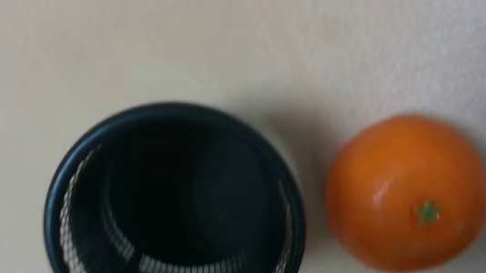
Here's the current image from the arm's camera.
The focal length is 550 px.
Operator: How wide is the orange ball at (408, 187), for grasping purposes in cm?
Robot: 7.1
